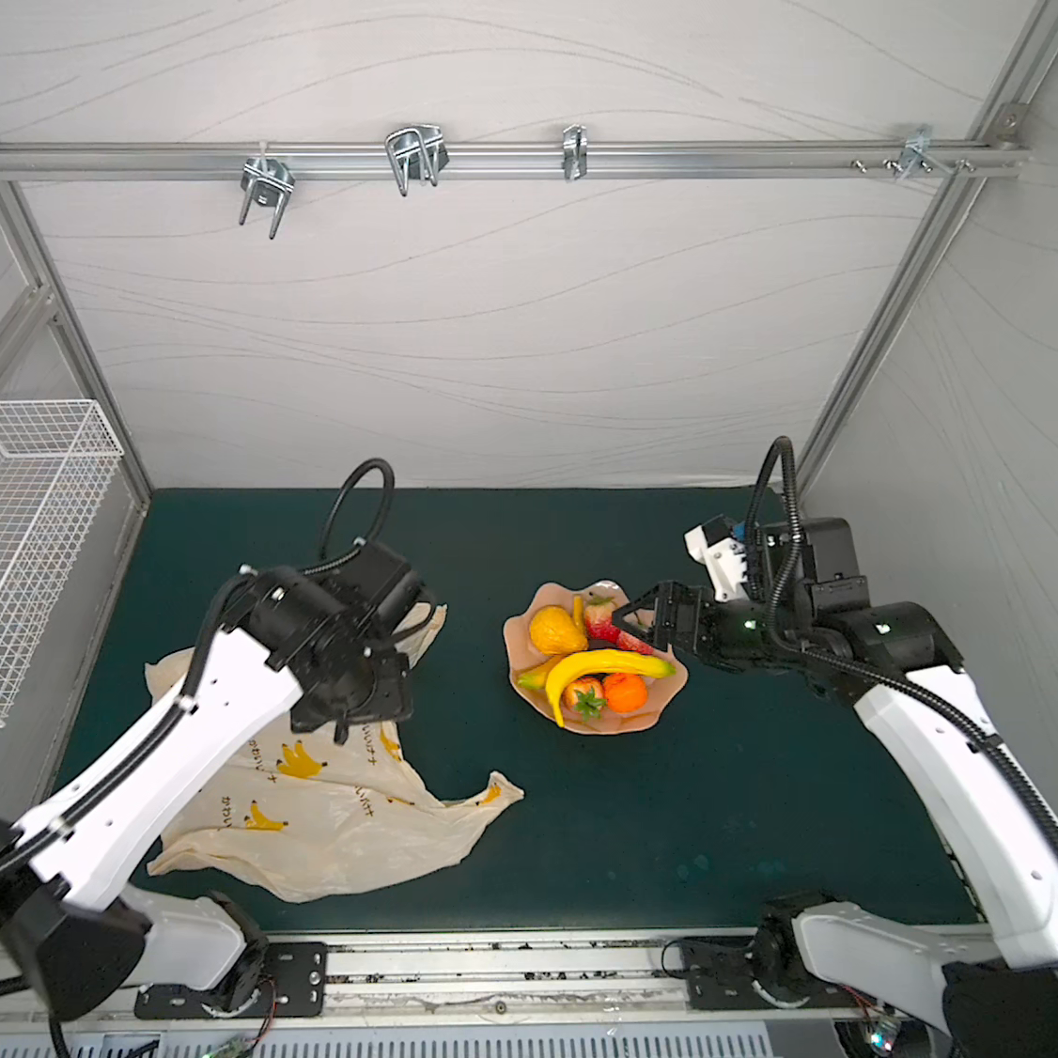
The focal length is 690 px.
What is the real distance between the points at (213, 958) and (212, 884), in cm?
18.3
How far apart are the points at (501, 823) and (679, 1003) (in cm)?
26.4
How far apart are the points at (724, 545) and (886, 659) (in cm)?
20.9
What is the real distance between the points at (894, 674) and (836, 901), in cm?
31.1
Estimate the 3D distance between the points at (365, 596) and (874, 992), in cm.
53.3
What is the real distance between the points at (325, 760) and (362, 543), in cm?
40.0
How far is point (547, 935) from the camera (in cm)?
78.6
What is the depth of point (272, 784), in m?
0.828
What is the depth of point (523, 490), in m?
1.273
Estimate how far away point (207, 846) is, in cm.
77.8
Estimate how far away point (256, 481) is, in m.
1.235
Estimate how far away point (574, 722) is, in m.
0.914
